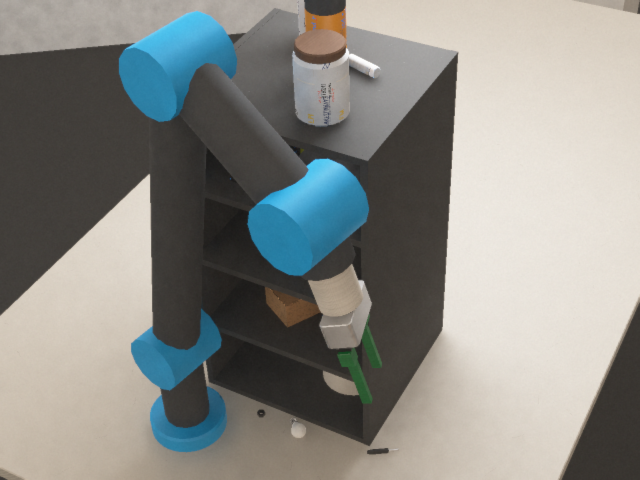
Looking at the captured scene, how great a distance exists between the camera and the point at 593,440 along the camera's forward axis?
2.847 meters

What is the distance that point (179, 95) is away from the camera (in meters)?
1.316

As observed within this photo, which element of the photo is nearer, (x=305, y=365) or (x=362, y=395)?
(x=362, y=395)

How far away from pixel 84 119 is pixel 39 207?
0.528m

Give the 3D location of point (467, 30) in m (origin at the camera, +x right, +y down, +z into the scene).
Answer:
(0.398, -0.566, 2.926)

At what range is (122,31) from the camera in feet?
14.595

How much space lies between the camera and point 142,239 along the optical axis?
230.8cm

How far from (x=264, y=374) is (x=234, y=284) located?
18.0 centimetres

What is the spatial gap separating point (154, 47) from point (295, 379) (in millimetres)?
838

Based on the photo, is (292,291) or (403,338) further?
(403,338)

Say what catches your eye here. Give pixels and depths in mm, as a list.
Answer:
- jar [321,77]: 1477 mm

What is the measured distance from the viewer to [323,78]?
1478 mm

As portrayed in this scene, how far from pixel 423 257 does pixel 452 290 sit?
1.140 feet

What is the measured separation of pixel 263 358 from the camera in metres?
2.017

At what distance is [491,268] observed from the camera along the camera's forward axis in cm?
220.2

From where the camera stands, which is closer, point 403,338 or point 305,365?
point 403,338

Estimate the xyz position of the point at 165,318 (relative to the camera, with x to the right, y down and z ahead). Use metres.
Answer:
(-0.240, 0.122, 1.681)

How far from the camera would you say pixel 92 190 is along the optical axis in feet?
12.263
